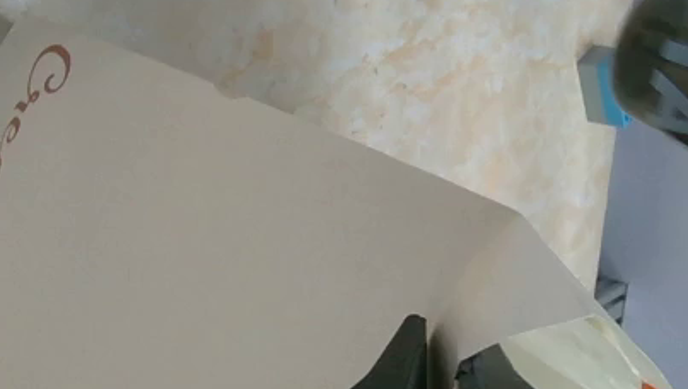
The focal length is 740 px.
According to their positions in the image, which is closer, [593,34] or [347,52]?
[347,52]

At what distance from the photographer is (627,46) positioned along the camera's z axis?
1.032 feet

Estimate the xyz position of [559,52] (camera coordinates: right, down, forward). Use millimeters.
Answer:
(183, -121, 614)

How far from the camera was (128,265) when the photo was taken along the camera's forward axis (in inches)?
8.12

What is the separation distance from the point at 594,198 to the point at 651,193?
94 mm

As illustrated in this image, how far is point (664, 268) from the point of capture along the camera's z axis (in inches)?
30.41

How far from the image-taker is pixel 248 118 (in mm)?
196

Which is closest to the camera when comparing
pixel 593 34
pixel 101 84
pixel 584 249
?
pixel 101 84

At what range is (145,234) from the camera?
205 mm

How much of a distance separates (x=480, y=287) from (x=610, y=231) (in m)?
0.737

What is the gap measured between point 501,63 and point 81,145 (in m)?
0.392

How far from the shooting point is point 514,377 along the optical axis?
4.02 inches

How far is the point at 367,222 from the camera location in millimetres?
159

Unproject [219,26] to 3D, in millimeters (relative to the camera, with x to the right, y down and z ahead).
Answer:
(-62, -85, 393)

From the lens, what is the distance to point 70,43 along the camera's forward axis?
26.8 centimetres

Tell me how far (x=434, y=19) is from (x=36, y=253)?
1.105ft

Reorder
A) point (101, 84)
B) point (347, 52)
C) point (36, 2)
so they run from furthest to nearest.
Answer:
point (347, 52) > point (36, 2) > point (101, 84)

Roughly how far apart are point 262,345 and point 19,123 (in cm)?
14.7

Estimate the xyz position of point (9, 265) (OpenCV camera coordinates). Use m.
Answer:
(-0.103, 0.023, 0.244)

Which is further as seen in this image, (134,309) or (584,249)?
(584,249)

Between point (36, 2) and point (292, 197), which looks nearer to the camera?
point (292, 197)

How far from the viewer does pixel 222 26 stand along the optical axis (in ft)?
1.297

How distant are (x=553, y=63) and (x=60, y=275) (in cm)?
48.8
